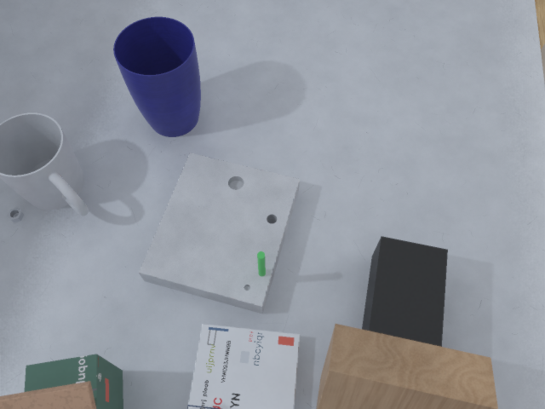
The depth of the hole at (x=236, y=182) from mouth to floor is 0.9 cm.
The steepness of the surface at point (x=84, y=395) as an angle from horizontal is 38°.
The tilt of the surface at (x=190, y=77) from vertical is 1°.
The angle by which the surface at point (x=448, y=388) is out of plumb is 69°.
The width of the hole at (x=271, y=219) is 1.1 cm.
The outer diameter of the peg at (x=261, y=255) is 0.7 cm.
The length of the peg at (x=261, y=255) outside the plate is 4.6 cm.
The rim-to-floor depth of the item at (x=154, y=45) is 11.1 cm.
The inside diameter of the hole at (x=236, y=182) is 1.6 cm.
